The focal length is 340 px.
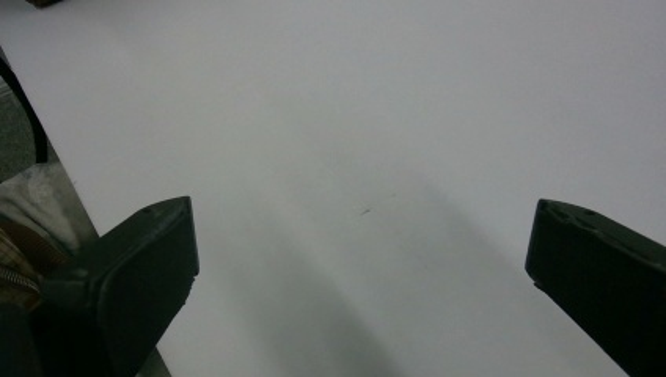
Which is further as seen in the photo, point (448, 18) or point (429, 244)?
point (448, 18)

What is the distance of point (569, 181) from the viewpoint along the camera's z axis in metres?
0.19

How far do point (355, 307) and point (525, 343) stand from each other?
7.9 cm

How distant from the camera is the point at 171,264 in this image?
7.3 cm

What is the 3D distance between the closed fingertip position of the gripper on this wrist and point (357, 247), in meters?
0.07

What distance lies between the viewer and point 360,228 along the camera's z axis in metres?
0.18

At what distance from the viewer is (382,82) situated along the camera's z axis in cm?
23.0

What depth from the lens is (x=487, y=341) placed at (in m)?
0.15

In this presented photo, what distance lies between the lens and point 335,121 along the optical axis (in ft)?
0.71

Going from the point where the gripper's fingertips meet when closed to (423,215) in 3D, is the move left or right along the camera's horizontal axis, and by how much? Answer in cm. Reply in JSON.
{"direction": "right", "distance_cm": 4.0}

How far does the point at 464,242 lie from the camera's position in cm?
17.8

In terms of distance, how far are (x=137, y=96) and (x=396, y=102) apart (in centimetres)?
17.2

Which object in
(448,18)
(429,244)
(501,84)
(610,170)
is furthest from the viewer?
(448,18)

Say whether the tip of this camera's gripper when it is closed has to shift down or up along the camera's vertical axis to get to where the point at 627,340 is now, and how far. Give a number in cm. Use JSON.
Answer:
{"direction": "down", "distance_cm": 2.3}

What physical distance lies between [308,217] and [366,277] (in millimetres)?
44

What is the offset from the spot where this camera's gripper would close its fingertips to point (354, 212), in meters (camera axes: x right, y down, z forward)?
(0.003, 0.007, 0.074)

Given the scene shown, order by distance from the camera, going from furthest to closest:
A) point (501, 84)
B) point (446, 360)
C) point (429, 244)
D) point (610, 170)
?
point (501, 84), point (610, 170), point (429, 244), point (446, 360)

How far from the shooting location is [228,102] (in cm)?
22.3

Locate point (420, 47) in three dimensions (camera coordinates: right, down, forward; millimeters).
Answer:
(63, -101, 246)

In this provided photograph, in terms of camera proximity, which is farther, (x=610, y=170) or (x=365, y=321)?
(x=610, y=170)

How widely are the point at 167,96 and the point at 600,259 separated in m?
0.24

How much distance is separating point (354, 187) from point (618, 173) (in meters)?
0.15

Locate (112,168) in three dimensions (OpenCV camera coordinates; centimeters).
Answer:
(-13.0, -1.1, 20.0)

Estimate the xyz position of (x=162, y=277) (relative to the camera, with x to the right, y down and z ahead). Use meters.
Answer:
(-0.035, 0.018, 0.069)

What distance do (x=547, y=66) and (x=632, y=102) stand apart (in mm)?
56

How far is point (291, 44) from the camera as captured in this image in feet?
0.81
